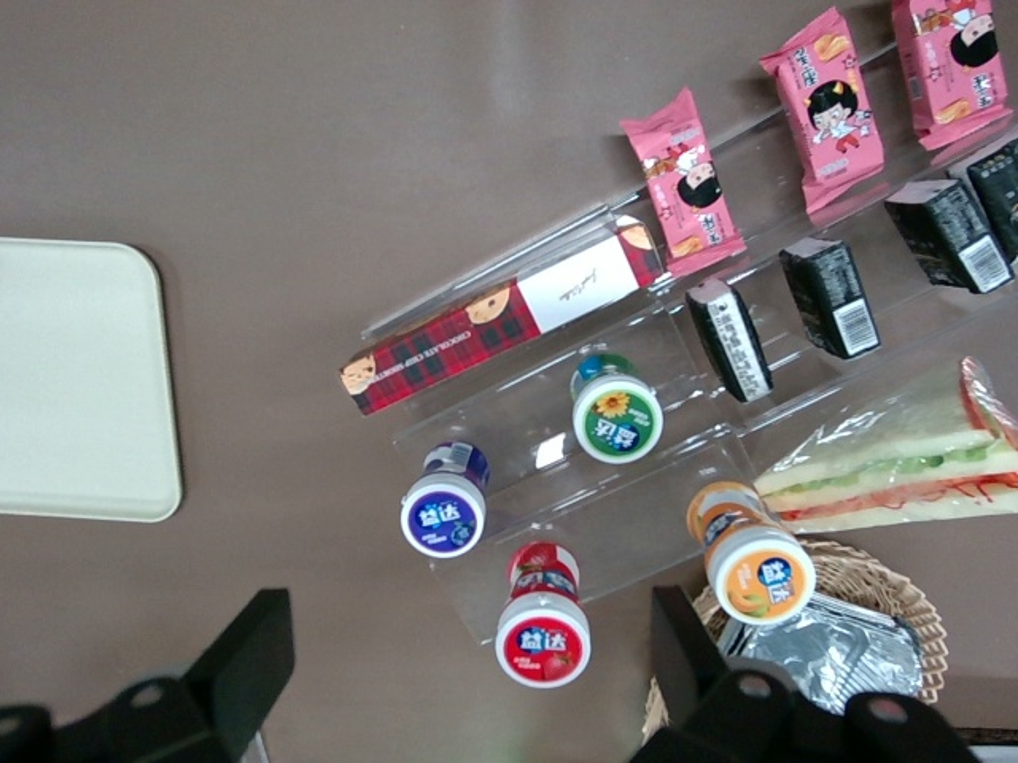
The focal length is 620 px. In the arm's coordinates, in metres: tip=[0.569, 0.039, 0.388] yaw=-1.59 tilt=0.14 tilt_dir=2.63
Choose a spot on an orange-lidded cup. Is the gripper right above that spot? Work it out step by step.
Orange-lidded cup: pixel (751, 565)
Spot straight below the gripper: (534, 338)
Offset right in the image ≈ 0.126 m
Offset up in the image ≈ -0.092 m
Image right, in the arm's axes = (cos(yaw), sin(yaw)) = (cos(-1.59), sin(-1.59)) = (-0.019, -1.000)
Image up, in the arm's axes = (-sin(yaw), cos(yaw)) = (1.000, -0.019)
Move = offset right × image right + offset up × image up = 0.126 × (-0.019, -1.000) + (-0.092) × (1.000, -0.019) = (-0.094, -0.124) m
Goal = tip + move = (0.569, 0.039) + (-0.094, -0.124) = (0.475, -0.085) m
Length of the move = √((-0.094)² + (-0.124)²) = 0.156 m
Lined up (within 0.02 m)? 0.156 ≥ 0.02, so no
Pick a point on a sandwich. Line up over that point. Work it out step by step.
Sandwich: pixel (901, 463)
Spot straight below the gripper: (534, 338)
Offset right in the image ≈ 0.202 m
Offset up in the image ≈ -0.035 m
Image right, in the arm's axes = (cos(yaw), sin(yaw)) = (cos(-1.59), sin(-1.59)) = (-0.019, -1.000)
Image up, in the arm's axes = (-sin(yaw), cos(yaw)) = (1.000, -0.019)
Move = offset right × image right + offset up × image up = 0.202 × (-0.019, -1.000) + (-0.035) × (1.000, -0.019) = (-0.039, -0.201) m
Goal = tip + move = (0.569, 0.039) + (-0.039, -0.201) = (0.530, -0.162) m
Length of the move = √((-0.039)² + (-0.201)²) = 0.205 m
Lined up before moving (within 0.02 m)? 0.205 ≥ 0.02, so no
